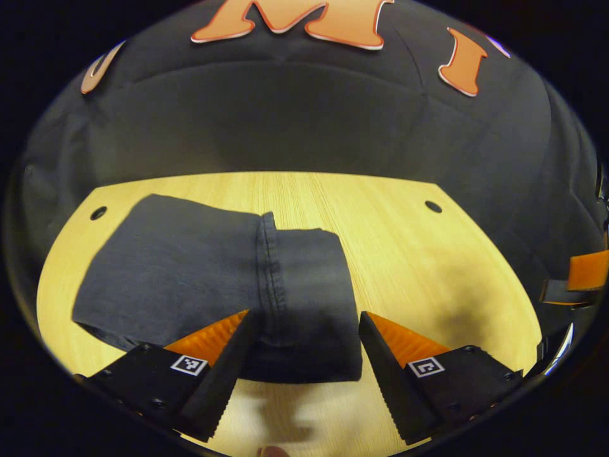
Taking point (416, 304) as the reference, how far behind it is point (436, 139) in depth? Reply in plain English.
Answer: Something like 0.156 m.
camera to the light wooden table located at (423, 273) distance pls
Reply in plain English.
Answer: That's 0.281 m.
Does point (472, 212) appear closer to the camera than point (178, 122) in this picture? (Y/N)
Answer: N
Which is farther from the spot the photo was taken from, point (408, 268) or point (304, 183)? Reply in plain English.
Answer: That's point (304, 183).
